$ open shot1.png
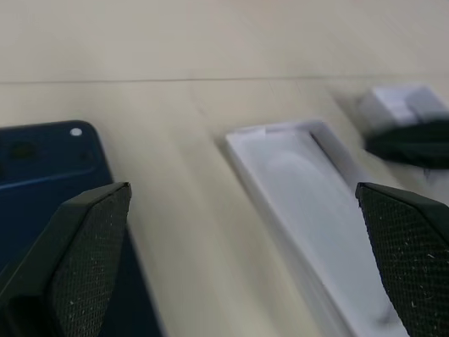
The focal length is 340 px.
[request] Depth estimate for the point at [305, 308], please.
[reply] 202 mm
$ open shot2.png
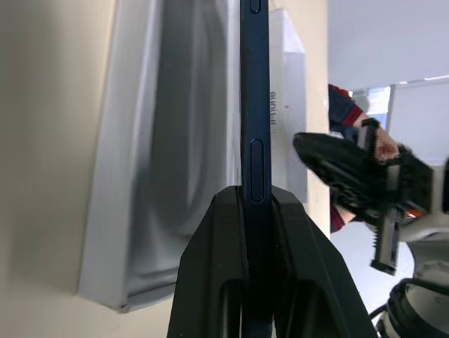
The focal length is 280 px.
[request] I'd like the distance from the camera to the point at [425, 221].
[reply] 193 mm
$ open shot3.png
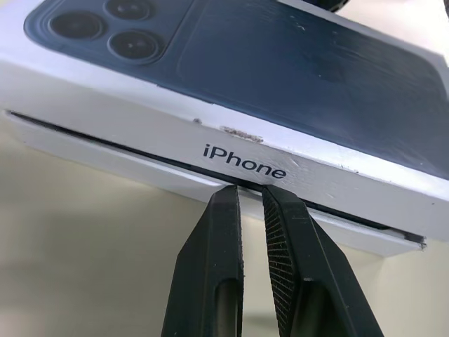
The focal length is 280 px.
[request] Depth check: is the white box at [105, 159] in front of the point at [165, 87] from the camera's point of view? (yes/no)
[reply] no
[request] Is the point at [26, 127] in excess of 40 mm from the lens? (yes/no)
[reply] yes
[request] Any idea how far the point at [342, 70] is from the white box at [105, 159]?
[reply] 102 mm
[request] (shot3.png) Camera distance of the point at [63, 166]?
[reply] 111 mm
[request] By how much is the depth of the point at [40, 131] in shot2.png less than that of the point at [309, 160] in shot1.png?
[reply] 197 mm
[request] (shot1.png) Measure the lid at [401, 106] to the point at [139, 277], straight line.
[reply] 345 mm
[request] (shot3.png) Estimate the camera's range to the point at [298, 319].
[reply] 62 mm
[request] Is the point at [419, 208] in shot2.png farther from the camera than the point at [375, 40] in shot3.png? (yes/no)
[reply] yes
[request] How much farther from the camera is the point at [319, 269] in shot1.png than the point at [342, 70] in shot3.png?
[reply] 103 mm
